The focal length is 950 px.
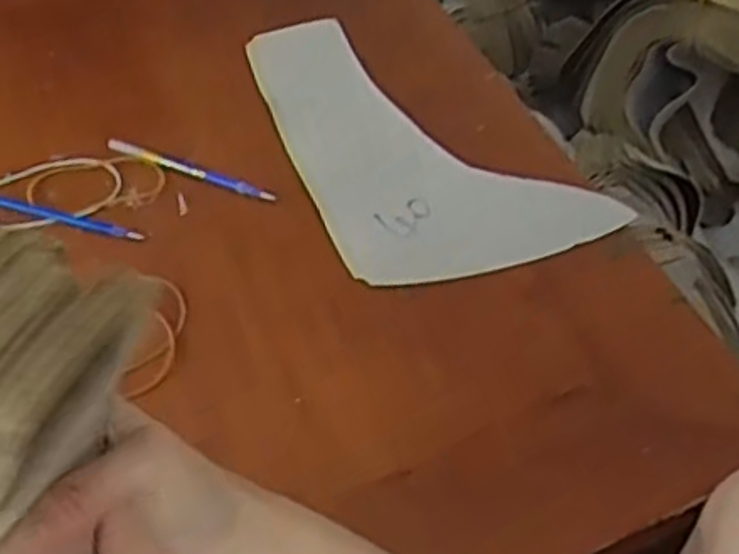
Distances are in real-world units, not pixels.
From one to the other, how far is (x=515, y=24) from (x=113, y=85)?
0.60m

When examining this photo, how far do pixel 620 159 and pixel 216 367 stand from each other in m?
0.56

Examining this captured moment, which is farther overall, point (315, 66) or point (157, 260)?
point (315, 66)

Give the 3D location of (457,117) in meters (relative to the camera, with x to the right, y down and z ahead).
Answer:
(0.059, -0.108, 0.644)

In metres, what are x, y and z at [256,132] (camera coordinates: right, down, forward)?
(-0.075, -0.096, 0.629)

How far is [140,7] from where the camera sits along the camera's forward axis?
0.71m

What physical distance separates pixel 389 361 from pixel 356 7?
31.3 centimetres

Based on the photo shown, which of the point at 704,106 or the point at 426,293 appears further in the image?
the point at 704,106

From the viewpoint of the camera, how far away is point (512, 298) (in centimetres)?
55.2

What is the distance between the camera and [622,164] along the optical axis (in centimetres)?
93.7

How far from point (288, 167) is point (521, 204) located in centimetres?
14.9

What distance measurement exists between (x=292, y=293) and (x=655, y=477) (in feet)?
0.73

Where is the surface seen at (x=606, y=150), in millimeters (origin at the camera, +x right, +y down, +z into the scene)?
(237, -126, 958)

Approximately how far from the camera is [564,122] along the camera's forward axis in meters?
1.05

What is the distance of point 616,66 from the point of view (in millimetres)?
985

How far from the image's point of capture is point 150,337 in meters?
0.53

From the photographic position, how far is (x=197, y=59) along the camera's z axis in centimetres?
67.3

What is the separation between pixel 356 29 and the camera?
71.1 centimetres

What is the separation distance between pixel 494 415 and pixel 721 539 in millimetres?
137

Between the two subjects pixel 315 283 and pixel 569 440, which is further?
pixel 315 283

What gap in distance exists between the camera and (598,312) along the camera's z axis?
531mm

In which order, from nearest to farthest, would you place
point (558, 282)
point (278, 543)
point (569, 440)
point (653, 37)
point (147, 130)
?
point (278, 543), point (569, 440), point (558, 282), point (147, 130), point (653, 37)

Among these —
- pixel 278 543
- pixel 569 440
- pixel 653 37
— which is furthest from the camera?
pixel 653 37
